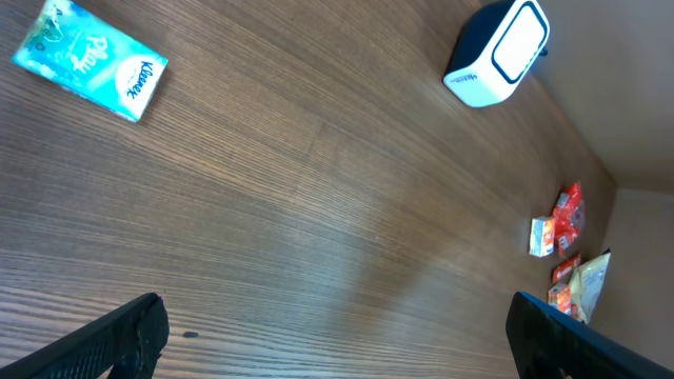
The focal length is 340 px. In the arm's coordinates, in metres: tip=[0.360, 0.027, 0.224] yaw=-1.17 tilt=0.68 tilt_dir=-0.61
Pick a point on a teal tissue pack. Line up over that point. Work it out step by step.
Teal tissue pack: pixel (76, 51)
Spot straight below the gripper: (178, 202)
Error right in the image ~ -0.063 m
Error up in the image ~ 0.108 m
Image right, in the arm's axes = (cos(yaw), sin(yaw)) = (cos(-1.17), sin(-1.17)) = (0.390, -0.921)
Image up, in the arm's axes = (-sin(yaw), cos(yaw)) = (0.921, 0.390)
Move = error right * image right + error up * image up = -0.063 * (0.390, -0.921) + 0.108 * (0.921, 0.390) = (0.075, 0.100) m
Target = tip + move = (0.360, 0.027) + (0.075, 0.100) = (0.435, 0.127) m
Distance to move = sqrt(0.075**2 + 0.100**2) = 0.125 m
Lined up before moving (within 0.02 m)? 0.125 >= 0.02, so no
